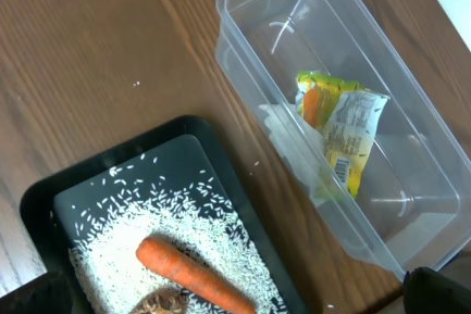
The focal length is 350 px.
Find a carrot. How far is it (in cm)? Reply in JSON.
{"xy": [160, 255], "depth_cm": 33.2}
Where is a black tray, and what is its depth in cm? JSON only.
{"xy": [51, 237], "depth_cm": 33.5}
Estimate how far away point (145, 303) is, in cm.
33.3
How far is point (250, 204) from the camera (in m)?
0.37
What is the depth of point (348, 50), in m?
0.39
